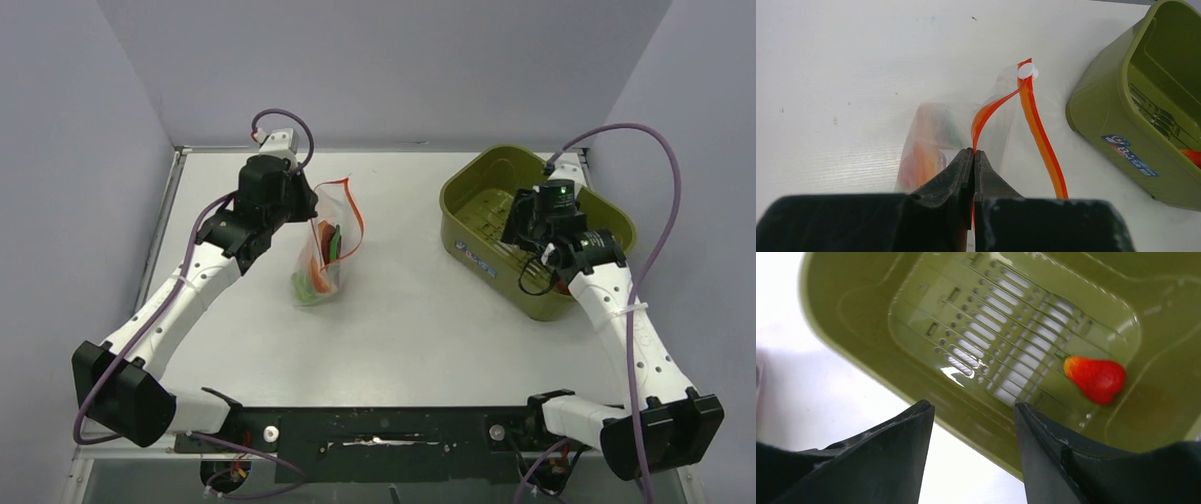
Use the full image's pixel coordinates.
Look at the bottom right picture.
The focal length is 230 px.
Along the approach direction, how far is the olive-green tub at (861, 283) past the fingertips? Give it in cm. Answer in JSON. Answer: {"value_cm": 19.4}
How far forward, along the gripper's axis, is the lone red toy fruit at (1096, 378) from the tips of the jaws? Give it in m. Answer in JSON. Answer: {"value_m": 0.105}
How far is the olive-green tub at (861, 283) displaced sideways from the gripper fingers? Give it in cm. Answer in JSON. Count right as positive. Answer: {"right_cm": -14.6}
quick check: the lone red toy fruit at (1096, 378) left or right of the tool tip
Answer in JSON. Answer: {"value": "right"}
